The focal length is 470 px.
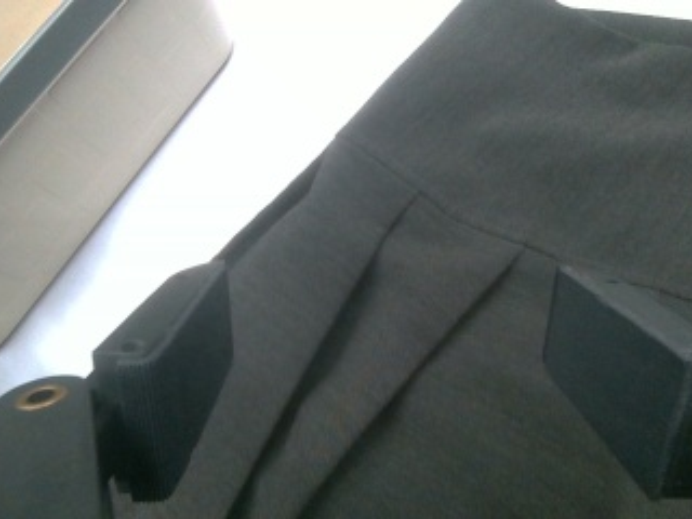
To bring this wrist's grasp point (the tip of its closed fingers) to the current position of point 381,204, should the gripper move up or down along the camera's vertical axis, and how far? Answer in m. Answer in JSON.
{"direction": "up", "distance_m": 0.032}

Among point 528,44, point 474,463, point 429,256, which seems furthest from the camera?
point 528,44

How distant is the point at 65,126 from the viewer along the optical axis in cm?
22.0

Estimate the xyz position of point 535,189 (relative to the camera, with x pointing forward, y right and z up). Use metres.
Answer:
(0.190, 0.077, 0.028)

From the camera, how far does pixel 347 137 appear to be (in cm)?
21.2

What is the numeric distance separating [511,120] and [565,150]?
0.089 ft

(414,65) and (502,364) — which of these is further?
(414,65)

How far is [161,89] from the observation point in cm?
25.6

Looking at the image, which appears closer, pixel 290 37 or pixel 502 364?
pixel 502 364

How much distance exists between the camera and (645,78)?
201 millimetres

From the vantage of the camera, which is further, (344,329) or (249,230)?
(249,230)

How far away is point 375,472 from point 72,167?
0.20m

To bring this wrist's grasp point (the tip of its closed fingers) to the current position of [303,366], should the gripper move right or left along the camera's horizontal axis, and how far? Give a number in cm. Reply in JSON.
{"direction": "left", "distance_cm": 2.4}

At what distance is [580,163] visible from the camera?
0.625 ft

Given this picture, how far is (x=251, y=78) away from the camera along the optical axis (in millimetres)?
280

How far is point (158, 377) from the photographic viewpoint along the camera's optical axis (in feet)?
0.22

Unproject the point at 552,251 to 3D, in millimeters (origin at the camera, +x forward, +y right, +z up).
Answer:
(177, 78, 3)

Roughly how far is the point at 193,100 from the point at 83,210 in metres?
0.09

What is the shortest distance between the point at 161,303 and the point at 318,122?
193 mm

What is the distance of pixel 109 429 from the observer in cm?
6.6

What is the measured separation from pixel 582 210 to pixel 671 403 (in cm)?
12.8

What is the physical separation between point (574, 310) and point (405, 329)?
8.6 centimetres

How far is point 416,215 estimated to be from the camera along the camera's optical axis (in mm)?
194

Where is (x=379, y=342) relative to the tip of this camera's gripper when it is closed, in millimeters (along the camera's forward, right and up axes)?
(59, 4, -22)

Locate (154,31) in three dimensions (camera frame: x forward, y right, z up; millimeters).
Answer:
(237, -97, 116)

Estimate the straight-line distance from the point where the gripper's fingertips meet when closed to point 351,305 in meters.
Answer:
0.07

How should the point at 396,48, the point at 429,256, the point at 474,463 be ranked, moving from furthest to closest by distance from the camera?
the point at 396,48, the point at 429,256, the point at 474,463
